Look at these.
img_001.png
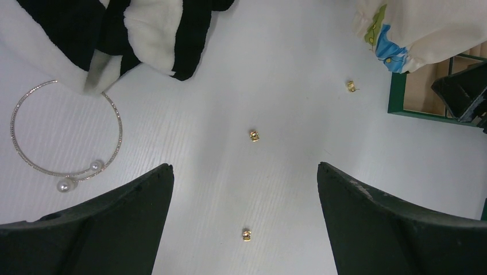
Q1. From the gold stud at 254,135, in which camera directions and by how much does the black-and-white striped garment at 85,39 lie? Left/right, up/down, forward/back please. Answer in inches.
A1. Left: 6.1 inches, up: 3.4 inches and back: 3.0 inches.

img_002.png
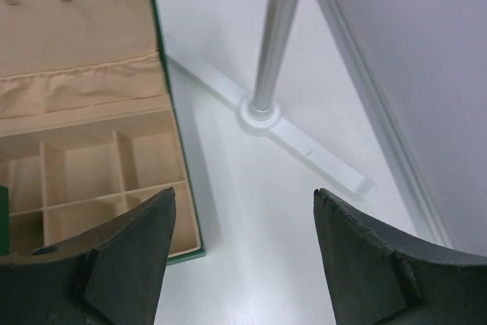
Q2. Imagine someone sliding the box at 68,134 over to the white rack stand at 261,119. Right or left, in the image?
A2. Right.

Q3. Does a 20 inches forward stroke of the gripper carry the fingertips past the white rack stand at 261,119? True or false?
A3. True.

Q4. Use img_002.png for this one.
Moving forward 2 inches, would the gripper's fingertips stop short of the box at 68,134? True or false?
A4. True.

